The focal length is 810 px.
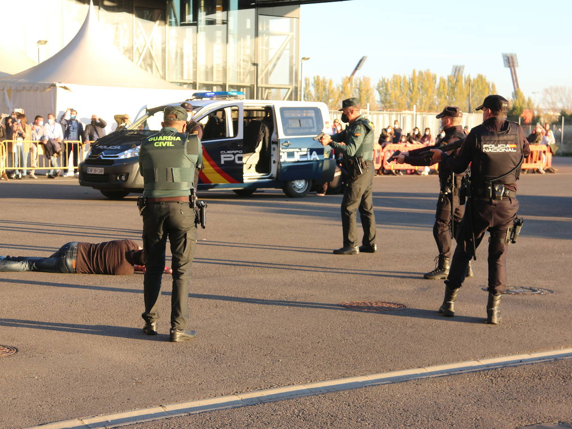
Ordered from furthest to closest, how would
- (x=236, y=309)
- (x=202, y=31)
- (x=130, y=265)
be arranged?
(x=202, y=31)
(x=130, y=265)
(x=236, y=309)

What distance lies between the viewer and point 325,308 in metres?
7.39

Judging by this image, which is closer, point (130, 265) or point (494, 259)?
point (494, 259)

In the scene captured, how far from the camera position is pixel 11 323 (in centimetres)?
661

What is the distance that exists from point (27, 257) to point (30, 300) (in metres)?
1.58

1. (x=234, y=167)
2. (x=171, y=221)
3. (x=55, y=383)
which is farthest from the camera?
(x=234, y=167)

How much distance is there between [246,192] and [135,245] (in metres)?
10.3

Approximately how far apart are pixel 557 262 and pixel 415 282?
2.50 meters

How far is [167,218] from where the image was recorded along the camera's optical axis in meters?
6.13

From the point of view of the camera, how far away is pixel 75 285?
8241 mm

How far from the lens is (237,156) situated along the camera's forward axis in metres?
17.0

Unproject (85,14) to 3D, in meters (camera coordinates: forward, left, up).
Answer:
(39.11, 9.69, 9.68)

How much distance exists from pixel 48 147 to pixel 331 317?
58.7 ft

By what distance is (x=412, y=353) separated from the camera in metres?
5.88

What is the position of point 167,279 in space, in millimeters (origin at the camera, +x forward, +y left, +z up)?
(8687, 1279, -698)

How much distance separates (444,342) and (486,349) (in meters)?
0.34

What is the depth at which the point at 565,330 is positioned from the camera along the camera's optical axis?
6649mm

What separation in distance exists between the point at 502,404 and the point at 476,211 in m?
2.42

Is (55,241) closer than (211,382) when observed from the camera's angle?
No

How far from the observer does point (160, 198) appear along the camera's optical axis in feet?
20.1

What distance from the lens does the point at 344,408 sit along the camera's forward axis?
4.62 metres

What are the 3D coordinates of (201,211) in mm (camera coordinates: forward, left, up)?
(6223, 653, 23)

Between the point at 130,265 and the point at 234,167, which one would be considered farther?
the point at 234,167
